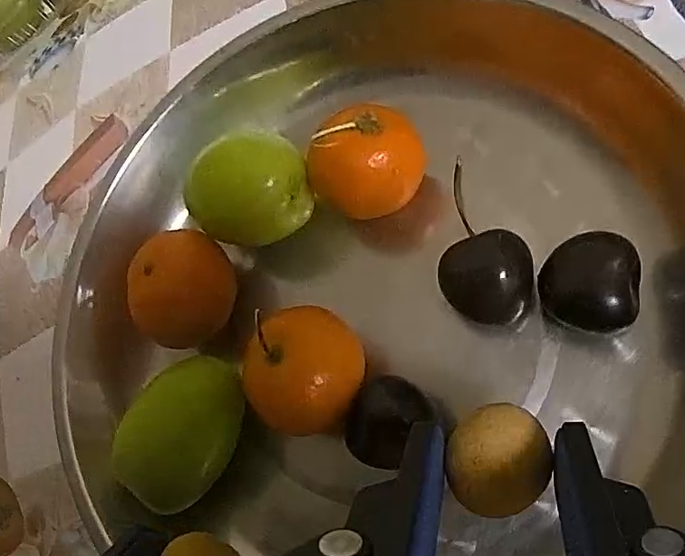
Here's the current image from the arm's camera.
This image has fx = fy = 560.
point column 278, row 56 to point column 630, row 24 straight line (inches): 5
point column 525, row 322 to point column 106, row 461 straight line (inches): 6
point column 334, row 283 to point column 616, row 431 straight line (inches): 4
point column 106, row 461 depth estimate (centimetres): 18
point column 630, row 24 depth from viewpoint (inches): 7
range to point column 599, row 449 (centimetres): 14
